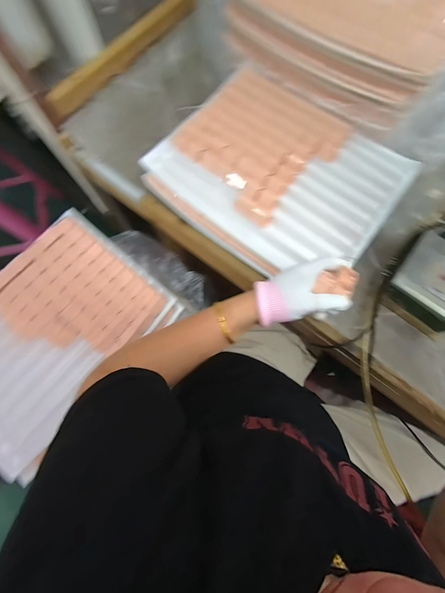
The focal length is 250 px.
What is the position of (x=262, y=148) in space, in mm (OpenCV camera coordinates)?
(71, -266, 455)

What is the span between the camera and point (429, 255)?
0.43m

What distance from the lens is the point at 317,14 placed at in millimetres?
413

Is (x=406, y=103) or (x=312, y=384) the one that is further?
(x=312, y=384)

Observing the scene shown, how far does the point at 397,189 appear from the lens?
0.45 m

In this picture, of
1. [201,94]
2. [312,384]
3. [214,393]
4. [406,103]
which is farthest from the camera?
[312,384]

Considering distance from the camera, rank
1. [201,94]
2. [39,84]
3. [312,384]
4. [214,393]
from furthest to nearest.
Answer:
[312,384] → [201,94] → [39,84] → [214,393]

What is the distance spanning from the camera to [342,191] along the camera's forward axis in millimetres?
454

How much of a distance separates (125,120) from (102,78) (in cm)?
7.9

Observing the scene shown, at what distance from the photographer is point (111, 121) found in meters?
0.55

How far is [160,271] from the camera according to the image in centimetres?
65.1

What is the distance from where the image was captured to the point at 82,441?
0.22m

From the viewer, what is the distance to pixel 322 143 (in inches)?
17.74

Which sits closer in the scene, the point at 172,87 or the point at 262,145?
the point at 262,145

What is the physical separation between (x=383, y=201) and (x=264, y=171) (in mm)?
216

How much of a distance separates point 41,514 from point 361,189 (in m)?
0.57

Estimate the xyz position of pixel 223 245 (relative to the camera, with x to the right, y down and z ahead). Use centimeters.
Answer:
(0.1, -9.0, 45.4)

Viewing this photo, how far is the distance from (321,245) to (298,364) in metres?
0.25

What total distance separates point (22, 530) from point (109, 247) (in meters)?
0.46

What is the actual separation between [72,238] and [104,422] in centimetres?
41.4

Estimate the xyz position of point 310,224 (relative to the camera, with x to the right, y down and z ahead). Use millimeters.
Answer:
(152, -124, 438)

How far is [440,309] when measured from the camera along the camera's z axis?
40.5 centimetres

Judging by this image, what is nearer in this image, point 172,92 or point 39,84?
point 39,84
